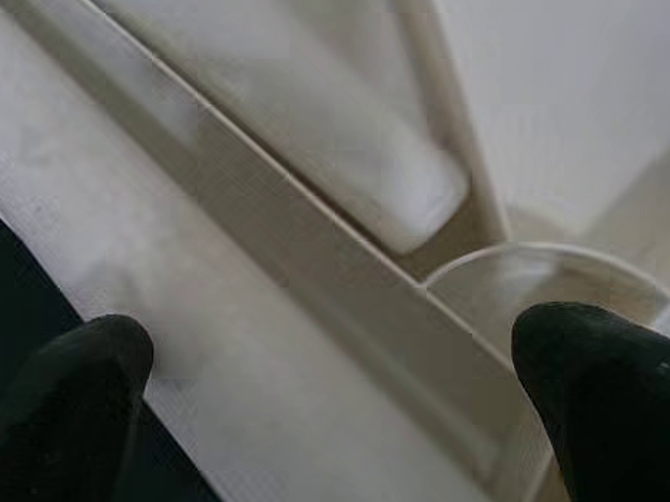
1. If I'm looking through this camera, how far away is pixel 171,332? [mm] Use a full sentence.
Pixel 171,332 appears at a camera distance of 104 millimetres.
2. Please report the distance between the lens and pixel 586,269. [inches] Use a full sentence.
The distance from the camera to pixel 586,269 is 6 inches.
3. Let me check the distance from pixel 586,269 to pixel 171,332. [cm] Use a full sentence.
The real-world distance between pixel 586,269 and pixel 171,332 is approximately 10 centimetres.
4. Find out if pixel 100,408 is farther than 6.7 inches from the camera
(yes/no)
No.
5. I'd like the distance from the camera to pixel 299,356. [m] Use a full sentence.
Looking through the camera, pixel 299,356 is about 0.10 metres away.
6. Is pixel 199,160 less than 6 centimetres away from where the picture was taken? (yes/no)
No.
